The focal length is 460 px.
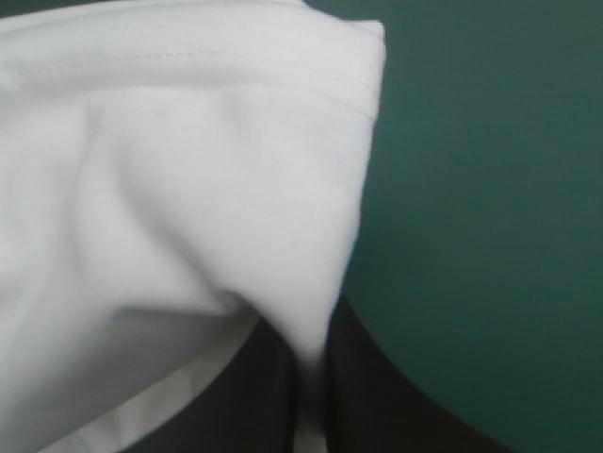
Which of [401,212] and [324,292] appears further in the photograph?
[401,212]

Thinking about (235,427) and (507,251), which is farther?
(507,251)

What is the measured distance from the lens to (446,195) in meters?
0.178

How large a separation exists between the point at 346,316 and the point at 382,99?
0.097 metres

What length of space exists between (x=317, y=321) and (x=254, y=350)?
19mm

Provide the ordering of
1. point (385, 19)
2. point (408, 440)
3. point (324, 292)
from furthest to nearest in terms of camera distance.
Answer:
point (385, 19) → point (324, 292) → point (408, 440)

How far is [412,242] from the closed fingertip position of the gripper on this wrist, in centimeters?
7.3

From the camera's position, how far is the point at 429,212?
0.178m

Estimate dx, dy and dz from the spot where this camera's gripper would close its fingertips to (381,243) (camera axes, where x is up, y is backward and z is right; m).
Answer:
(0.017, -0.057, 0.030)

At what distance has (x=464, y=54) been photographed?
172 millimetres

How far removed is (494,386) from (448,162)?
89 millimetres

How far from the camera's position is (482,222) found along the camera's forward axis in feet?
0.588

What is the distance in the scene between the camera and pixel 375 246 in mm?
179

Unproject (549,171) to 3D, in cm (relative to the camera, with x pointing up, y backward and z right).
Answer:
(1.3, -17.7, 9.4)

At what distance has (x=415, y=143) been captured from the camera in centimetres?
17.5

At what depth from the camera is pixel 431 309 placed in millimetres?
182

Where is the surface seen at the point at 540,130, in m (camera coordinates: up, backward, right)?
(0.028, -0.176, 0.090)

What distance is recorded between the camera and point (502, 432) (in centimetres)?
18.4

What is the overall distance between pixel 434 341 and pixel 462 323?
1.3 cm

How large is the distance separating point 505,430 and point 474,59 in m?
0.143

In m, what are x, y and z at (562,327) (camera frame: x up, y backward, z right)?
(-0.047, -0.182, 0.102)

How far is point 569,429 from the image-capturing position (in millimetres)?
183

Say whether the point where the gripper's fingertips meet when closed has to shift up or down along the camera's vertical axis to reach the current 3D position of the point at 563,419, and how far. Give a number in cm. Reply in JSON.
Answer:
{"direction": "down", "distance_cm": 5.2}

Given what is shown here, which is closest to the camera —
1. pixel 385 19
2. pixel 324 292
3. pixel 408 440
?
pixel 408 440

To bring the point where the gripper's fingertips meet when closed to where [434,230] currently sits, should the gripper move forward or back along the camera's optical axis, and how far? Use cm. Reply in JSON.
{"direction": "forward", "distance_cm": 5.7}

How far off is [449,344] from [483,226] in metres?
0.048

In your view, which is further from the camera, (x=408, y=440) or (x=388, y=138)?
(x=388, y=138)
